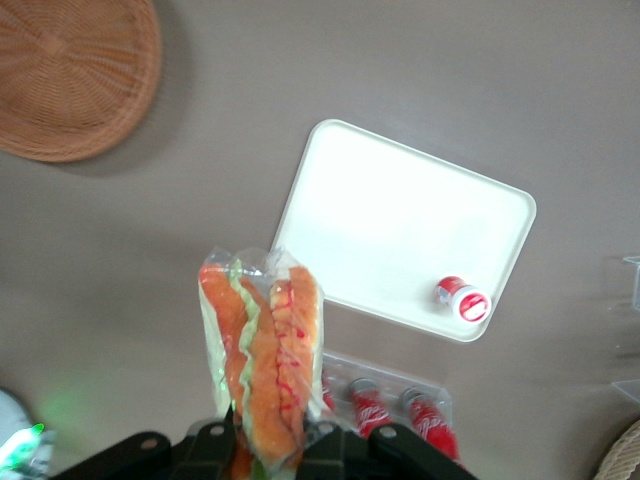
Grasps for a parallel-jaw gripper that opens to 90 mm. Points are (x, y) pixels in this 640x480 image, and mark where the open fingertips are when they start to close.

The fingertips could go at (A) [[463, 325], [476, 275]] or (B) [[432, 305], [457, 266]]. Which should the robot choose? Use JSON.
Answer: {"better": "A", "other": "slips"}

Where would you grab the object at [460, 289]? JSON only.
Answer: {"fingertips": [[448, 319], [478, 280]]}

